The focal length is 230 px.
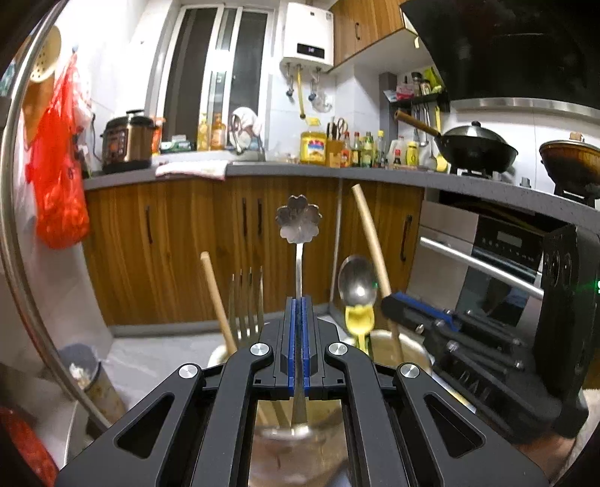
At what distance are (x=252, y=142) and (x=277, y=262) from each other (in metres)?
0.719

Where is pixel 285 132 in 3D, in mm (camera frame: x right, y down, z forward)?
(-96, -751, 1366)

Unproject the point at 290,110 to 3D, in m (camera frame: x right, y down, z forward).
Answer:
(-0.066, -0.910, 1.341)

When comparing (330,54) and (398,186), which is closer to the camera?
(398,186)

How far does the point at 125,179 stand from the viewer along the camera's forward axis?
26.33 inches

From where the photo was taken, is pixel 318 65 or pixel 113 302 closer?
pixel 113 302

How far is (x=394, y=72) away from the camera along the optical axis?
3.649 ft

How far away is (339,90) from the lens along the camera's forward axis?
1331 mm

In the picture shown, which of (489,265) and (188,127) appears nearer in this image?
(489,265)

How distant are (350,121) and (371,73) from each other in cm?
43.0

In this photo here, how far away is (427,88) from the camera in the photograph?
86.5 cm

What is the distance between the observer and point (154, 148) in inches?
44.61

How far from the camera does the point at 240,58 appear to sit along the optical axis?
123.6 cm

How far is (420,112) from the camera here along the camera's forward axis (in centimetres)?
102.7

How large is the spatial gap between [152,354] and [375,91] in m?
1.990

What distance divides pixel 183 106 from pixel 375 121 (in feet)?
4.251

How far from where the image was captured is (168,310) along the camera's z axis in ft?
2.987

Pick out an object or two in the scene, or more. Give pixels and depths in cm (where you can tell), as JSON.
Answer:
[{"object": "steel fork", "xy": [246, 306]}, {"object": "cream-coloured utensil pot", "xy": [300, 441]}, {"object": "grey counter", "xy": [375, 174], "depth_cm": 75.7}, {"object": "wooden stick", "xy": [217, 295]}, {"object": "flower-ended metal spoon", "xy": [299, 224]}, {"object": "round-bowled metal spoon", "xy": [356, 281], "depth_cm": 19.3}]
